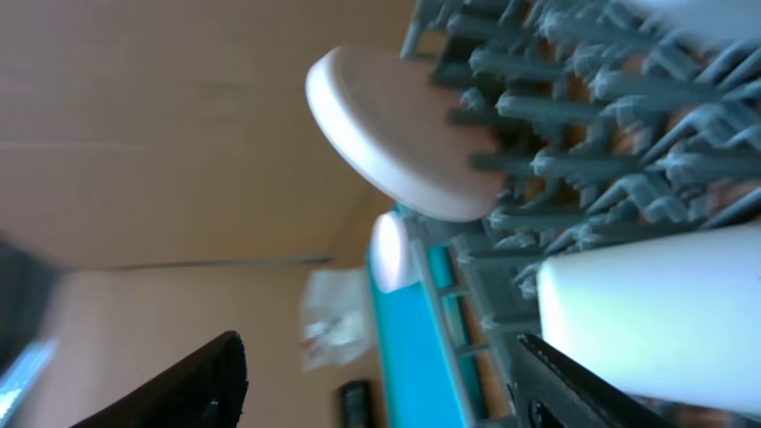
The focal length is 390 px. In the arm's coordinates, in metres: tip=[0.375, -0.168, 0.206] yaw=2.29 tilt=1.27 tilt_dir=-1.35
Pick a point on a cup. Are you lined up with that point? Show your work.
Cup: pixel (654, 321)
Spot straight below the gripper: (720, 316)
Offset right in the picture ≈ -0.017 m
Offset up in the picture ≈ -0.005 m
Picture right, in the arm's axes = (cos(yaw), sin(yaw)) = (cos(2.29), sin(2.29)) = (-0.659, 0.752)
Picture up, in the arm's axes = (-sin(yaw), cos(yaw)) = (-0.752, -0.659)
Move = offset right · picture right + offset up · picture up = -0.017 · (-0.659, 0.752) + (-0.005) · (-0.752, -0.659) = (0.015, -0.009) m
New position = tip + move = (0.375, -0.168) + (0.015, -0.009) = (0.390, -0.177) m
Distance to move = √(0.015² + (-0.009)²) = 0.017 m
Lined up (within 0.02 m)? 0.017 < 0.02, so yes
